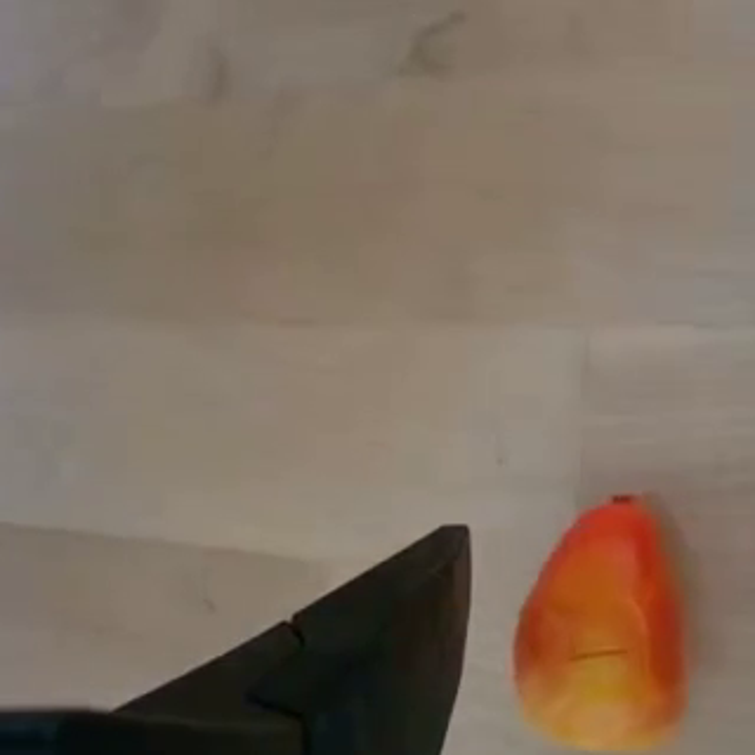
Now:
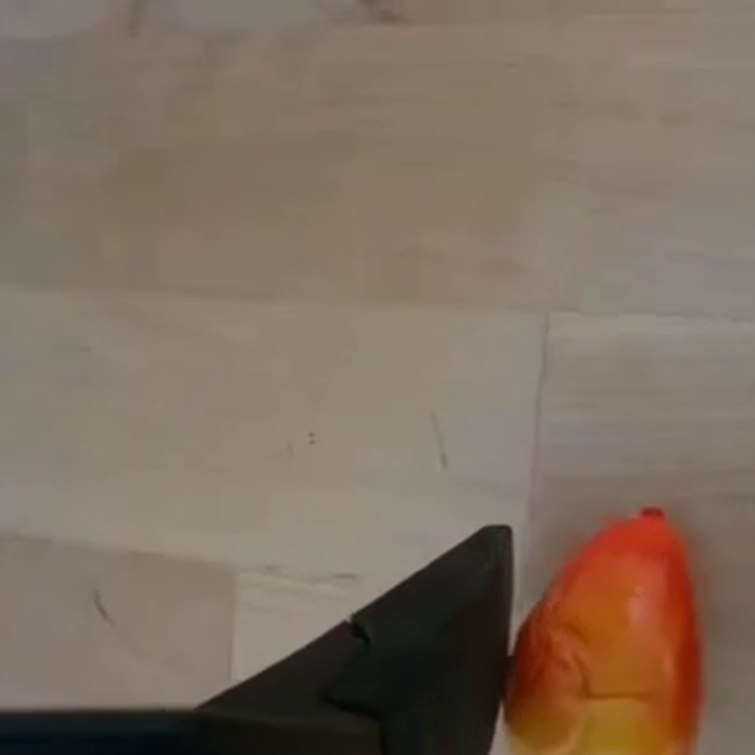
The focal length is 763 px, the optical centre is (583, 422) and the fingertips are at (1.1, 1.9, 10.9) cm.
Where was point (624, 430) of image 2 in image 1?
[657, 430]
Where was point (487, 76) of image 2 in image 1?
[523, 119]
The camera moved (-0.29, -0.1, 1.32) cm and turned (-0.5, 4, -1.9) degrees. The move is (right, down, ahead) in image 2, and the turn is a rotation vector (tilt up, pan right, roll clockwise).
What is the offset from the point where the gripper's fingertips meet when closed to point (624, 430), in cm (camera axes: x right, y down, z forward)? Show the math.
Match in image 1: (657, 430)
Lens distortion: small
With the camera's turn undone = (657, 430) rotated by (0.5, -4, 1.9) degrees = (603, 425)
Disparity in x = 603 - 624 = -21 px
Pixels from centre = 603 - 583 = 20 px
Depth = (focal length * move right - pixels from centre * move ahead) / disparity = (763 * (-0.29) - 20 * 1.32) / (-21) = (-221.27 - 26.4) / (-21) = -247.67 / (-21) = 11.8 cm
Right of the camera = (x - centre x) * depth / focal length = (624 - 583) * 11.8 / 763 = 0.6 cm
Down from the camera = (y - centre y) * depth / focal length = (430 - 422) * 11.8 / 763 = 0.1 cm
Offset = (right, down, depth) - fingertips = (0.6, 0.1, 11.8) - (1.1, 1.9, 10.9) = (-0.5, -1.8, 0.9) cm
Is that point where the fingertips would close? maybe
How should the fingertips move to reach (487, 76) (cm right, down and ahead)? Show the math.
Match in image 1: (523, 119)
Lens distortion: small
With the camera's turn undone = (523, 119) rotated by (0.5, -4, 1.9) degrees = (479, 106)
Disparity in y = 106 - 76 = 30 px
Pixels from centre = 106 - 422 = -316 px
Depth = (focal length * move down - pixels from centre * move ahead) / disparity = (763 * (-0.1) - (-316) * 1.32) / 30 = (-76.3 - (-417.12)) / 30 = 340.82 / 30 = 11.4 cm
Right of the camera = (x - centre x) * depth / focal length = (487 - 583) * 11.4 / 763 = -1.4 cm
Down from the camera = (y - centre y) * depth / focal length = (76 - 422) * 11.4 / 763 = -5.2 cm
Offset = (right, down, depth) - fingertips = (-1.4, -5.2, 11.4) - (1.1, 1.9, 10.9) = (-2.5, -7.1, 0.5) cm
Is that point where the fingertips would close? no
